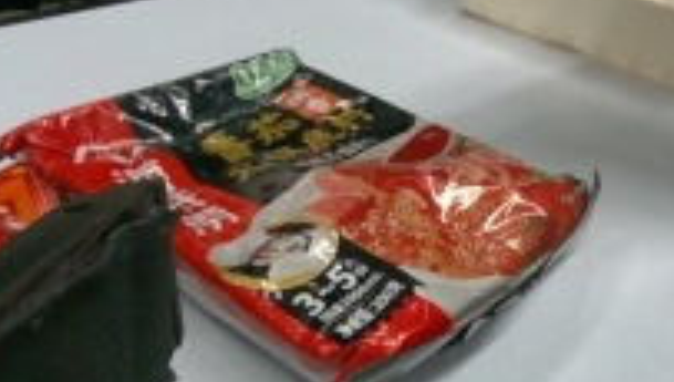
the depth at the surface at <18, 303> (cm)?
6.7 cm

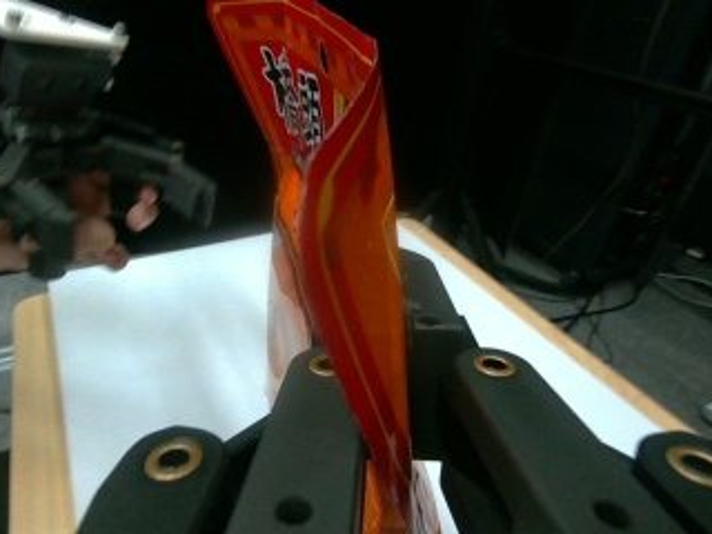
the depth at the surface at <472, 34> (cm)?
147.3 cm

